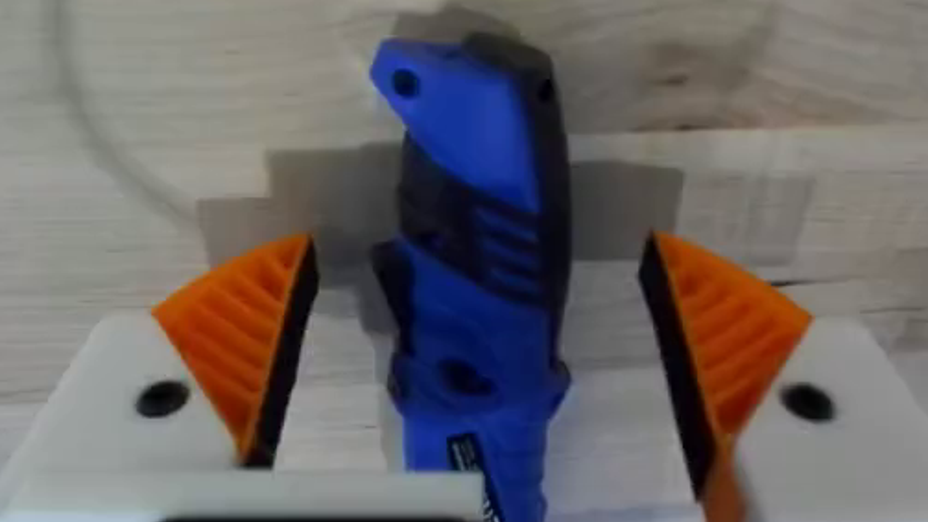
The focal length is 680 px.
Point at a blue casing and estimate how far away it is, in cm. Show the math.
Pixel: (471, 270)
Endpoints: (390, 303), (564, 300)
Size in pixels = sqrt((564 - 390)^2 + (303 - 300)^2) = 174 px
Real size: about 4.8 cm
Distance = focal length * real size / size in pixels = 680 * 4.8 / 174 = 18.8 cm
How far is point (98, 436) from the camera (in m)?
0.11
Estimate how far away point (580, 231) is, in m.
0.21
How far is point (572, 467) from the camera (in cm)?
26.8
